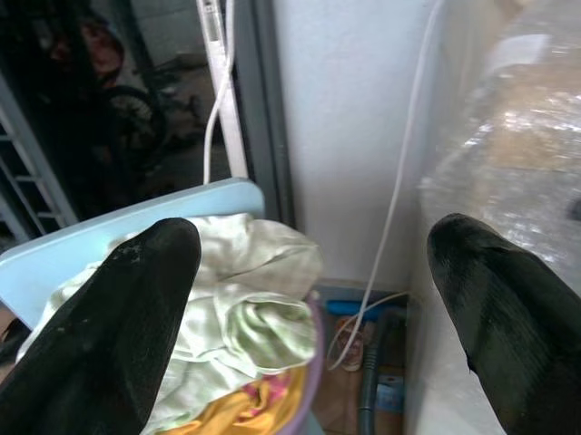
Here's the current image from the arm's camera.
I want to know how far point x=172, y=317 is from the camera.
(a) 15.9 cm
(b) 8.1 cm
b
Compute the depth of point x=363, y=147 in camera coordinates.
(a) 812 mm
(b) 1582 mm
a
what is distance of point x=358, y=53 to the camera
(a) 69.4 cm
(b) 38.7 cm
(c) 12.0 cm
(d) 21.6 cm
a
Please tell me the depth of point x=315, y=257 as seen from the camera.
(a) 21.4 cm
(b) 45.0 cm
b
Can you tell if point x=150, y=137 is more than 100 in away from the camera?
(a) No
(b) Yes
a
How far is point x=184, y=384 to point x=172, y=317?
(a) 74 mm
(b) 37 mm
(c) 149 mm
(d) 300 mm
d
